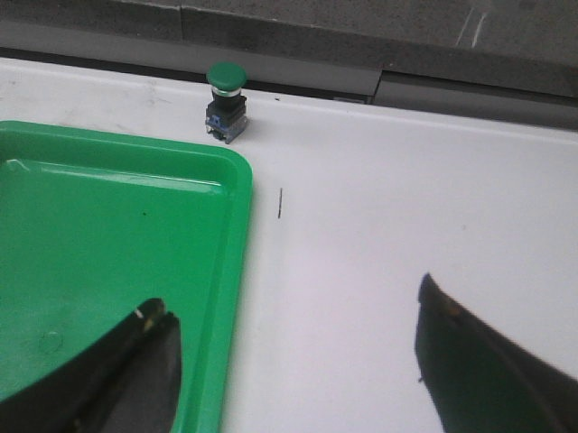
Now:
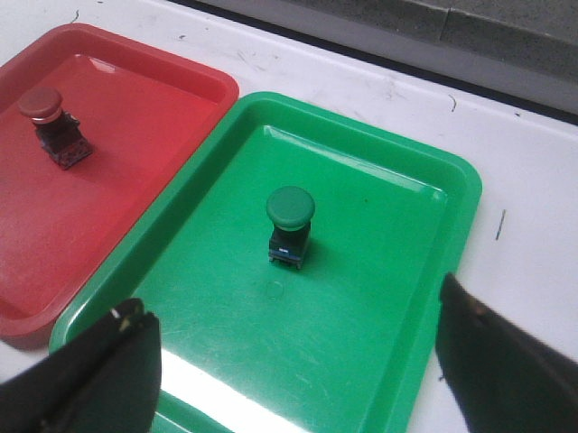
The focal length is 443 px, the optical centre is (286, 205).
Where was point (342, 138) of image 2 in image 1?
[104, 154]
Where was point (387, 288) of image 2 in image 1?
[182, 297]
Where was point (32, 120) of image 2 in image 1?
out of view
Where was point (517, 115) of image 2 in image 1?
[277, 99]
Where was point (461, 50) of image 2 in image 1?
[206, 46]
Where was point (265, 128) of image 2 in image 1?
[11, 163]
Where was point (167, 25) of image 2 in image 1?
out of view
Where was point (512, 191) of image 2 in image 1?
[285, 169]
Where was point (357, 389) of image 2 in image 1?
hidden
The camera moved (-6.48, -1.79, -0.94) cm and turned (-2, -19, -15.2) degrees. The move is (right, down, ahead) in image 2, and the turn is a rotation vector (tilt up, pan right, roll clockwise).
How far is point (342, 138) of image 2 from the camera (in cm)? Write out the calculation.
Same point in image 1: (104, 154)
Lens distortion: small
With the camera's turn undone = (104, 154) rotated by (2, 19, 15.2) degrees = (278, 118)
Shift in x = 278 - 342 = -64 px
Pixels from centre = 278 - 286 = -8 px
Depth = (focal length × move right - pixels from centre × move ahead) / shift = (443 × (-6.48) - (-8) × (-0.94)) / (-64) = (-2870.64 - 7.52) / (-64) = -2878.16 / (-64) = 45.0 cm
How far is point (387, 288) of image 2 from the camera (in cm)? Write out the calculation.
Same point in image 1: (182, 297)
Lens distortion: small
With the camera's turn undone = (182, 297) rotated by (2, 19, 15.2) degrees = (312, 268)
Shift in x = 312 - 387 = -75 px
Pixels from centre = 312 - 286 = 26 px
Depth = (focal length × move right - pixels from centre × move ahead) / shift = (443 × (-6.48) - 26 × (-0.94)) / (-75) = (-2870.64 - (-24.44)) / (-75) = -2846.2 / (-75) = 37.9 cm
